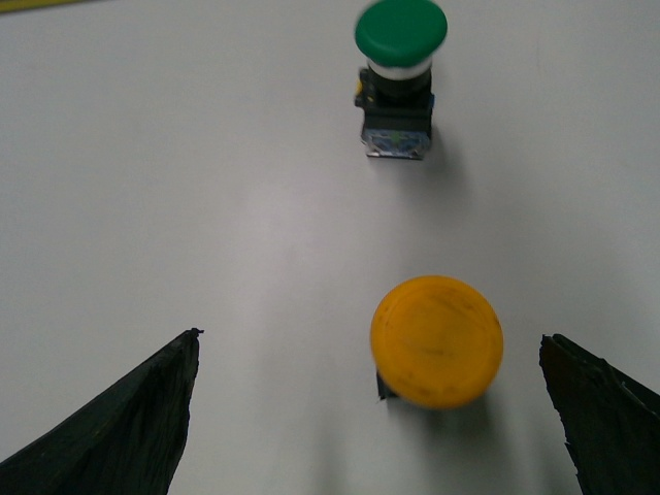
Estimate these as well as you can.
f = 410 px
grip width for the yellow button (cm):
3.8
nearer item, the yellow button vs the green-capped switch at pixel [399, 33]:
yellow button
